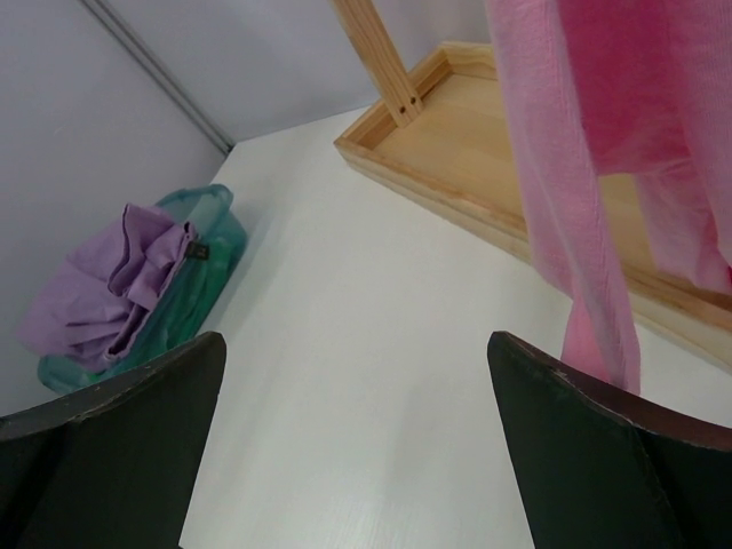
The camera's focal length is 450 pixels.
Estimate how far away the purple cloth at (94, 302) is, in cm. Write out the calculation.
Physical span ≈ 22.8 cm
Opposite edges: (63, 355), (151, 207)
Apparent span = √((151 - 63)² + (355 - 207)²) = 172 px
Depth = focal length × physical span / apparent span = 450 × 22.8 / 172 = 59.7 cm
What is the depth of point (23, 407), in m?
0.754
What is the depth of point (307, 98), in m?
0.871
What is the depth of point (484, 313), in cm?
42.8
